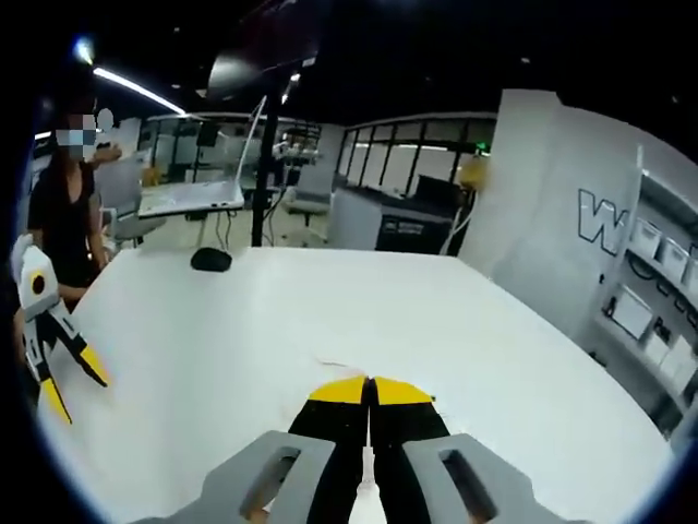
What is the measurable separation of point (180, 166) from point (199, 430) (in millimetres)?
5649

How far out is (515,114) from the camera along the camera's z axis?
1.685 meters

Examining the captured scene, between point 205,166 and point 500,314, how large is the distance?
3.972 m

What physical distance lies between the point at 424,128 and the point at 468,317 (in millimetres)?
4341

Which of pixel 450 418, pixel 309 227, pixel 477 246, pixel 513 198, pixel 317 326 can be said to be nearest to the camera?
pixel 450 418

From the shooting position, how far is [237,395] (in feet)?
0.676

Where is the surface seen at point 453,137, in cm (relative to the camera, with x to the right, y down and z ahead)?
(153.3, -227.3, 318.8)

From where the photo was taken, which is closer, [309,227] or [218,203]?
[218,203]

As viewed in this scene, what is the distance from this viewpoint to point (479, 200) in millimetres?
2280

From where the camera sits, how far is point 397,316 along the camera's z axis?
44.3 cm

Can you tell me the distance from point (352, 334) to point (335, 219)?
8.528ft

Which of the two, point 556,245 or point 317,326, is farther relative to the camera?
point 556,245

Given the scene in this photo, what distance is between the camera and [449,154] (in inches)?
129.96

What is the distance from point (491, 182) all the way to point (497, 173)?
0.467 ft

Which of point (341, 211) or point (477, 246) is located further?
point (341, 211)

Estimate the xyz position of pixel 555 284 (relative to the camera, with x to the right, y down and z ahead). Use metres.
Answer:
(1.845, 0.124, 1.619)

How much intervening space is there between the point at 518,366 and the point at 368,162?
212.18 inches

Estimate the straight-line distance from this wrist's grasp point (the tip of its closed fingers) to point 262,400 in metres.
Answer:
0.177

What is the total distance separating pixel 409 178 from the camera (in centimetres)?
410.4

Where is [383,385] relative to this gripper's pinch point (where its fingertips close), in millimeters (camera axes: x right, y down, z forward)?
(-1, -2, -29)

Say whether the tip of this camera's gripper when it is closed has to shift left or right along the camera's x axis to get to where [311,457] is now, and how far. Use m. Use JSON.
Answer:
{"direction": "left", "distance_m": 0.025}

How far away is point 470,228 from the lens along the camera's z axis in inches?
94.19

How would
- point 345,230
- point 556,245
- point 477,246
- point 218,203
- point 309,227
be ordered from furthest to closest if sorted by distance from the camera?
1. point 309,227
2. point 345,230
3. point 477,246
4. point 556,245
5. point 218,203

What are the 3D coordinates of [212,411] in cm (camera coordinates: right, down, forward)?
(-16.3, 15.1, 17.4)

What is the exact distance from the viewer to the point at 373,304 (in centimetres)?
46.3

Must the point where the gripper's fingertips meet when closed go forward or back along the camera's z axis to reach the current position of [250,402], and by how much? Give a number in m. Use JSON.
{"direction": "forward", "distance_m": 0.077}

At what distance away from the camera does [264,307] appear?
0.365 m
